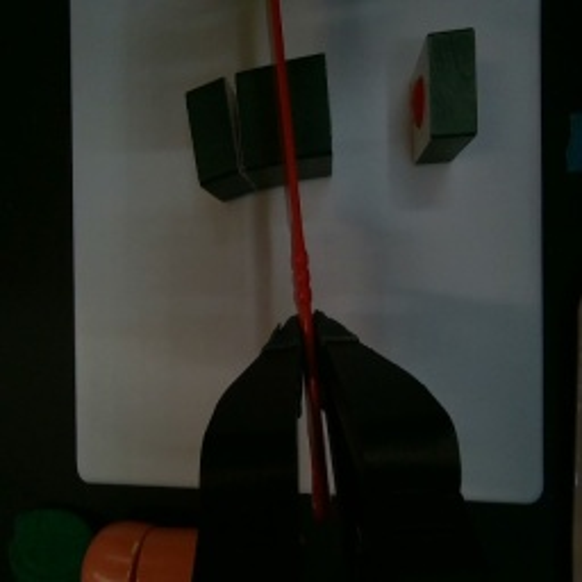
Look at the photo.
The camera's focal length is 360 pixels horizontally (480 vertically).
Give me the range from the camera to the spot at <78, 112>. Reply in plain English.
The spot at <78, 112> has a depth from the camera of 0.222 metres.
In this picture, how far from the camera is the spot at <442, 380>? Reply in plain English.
The z-distance from the camera to the spot at <442, 380> is 0.197 metres.
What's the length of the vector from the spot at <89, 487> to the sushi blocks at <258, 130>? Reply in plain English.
The distance from the spot at <89, 487> to the sushi blocks at <258, 130> is 0.194 metres.
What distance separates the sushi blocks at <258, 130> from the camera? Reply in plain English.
The sushi blocks at <258, 130> have a depth from the camera of 0.170 metres.
